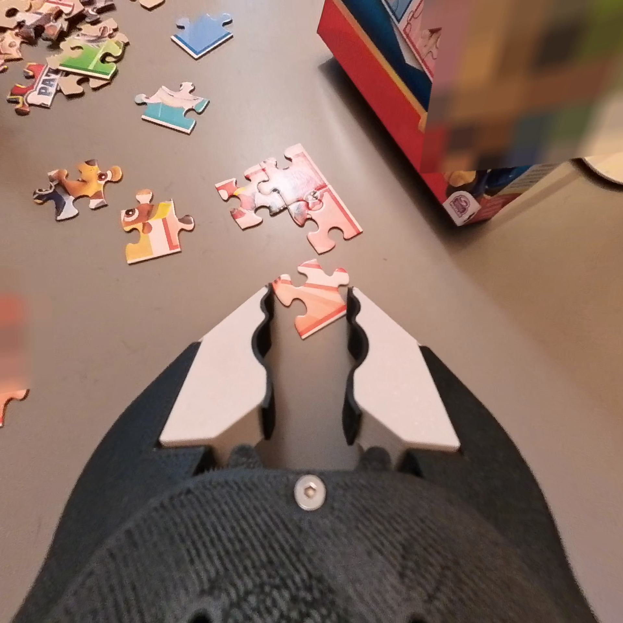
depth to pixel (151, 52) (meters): 0.20
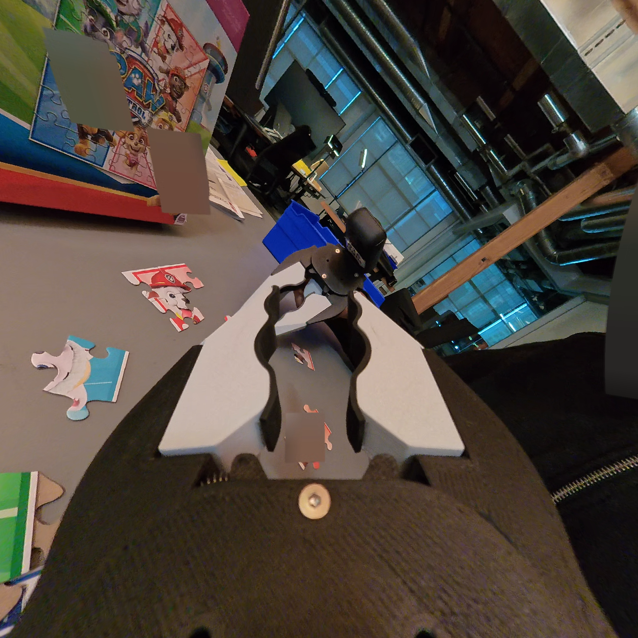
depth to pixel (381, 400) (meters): 0.07
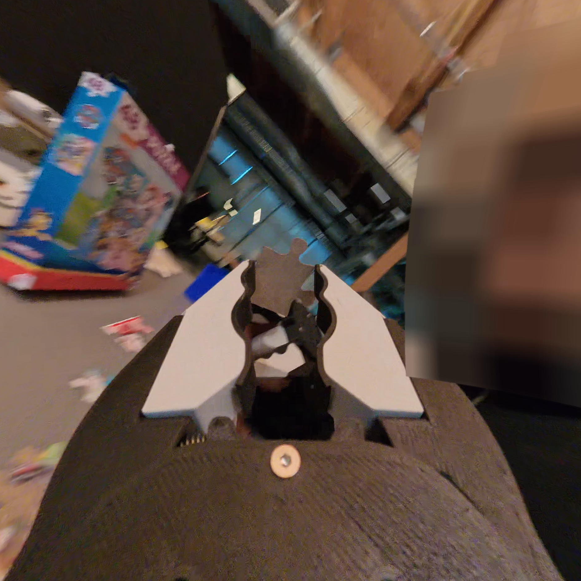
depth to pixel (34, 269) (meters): 0.23
